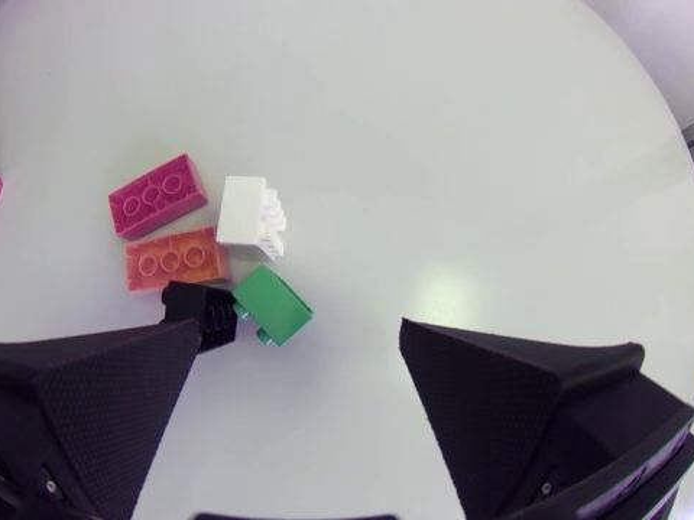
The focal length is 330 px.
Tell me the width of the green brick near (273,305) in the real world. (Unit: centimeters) 2.1 cm, roughly.
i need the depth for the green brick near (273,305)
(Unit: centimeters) 13.5 cm or so.
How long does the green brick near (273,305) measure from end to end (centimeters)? Around 3.1 cm long.
